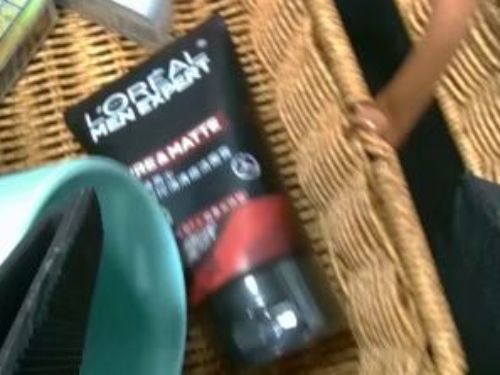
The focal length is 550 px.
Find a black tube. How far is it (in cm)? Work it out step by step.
Position in the image: (167, 121)
Edge pixels: (140, 65), (315, 340)
Size in pixels = √((315 − 140)² + (340 − 65)²) = 326 px
True size ≈ 12.1 cm
Distance = focal length × true size ÷ size in pixels = 550 × 12.1 ÷ 326 = 20.4 cm
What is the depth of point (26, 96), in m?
0.233
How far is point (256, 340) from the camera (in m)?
0.187
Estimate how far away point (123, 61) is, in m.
0.244
